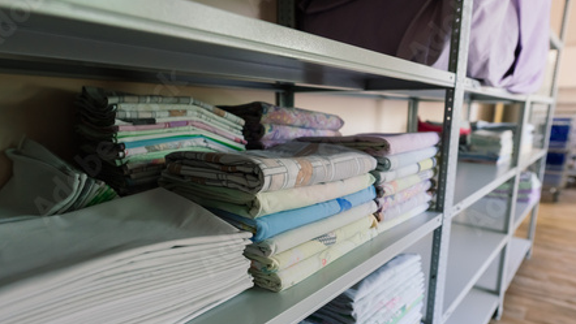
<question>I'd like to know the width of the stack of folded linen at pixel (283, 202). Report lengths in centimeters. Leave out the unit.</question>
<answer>24.4</answer>
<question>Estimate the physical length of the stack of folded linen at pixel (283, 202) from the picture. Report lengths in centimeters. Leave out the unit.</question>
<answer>35.3</answer>
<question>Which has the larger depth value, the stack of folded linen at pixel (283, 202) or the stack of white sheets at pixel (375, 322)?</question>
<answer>stack of white sheets</answer>
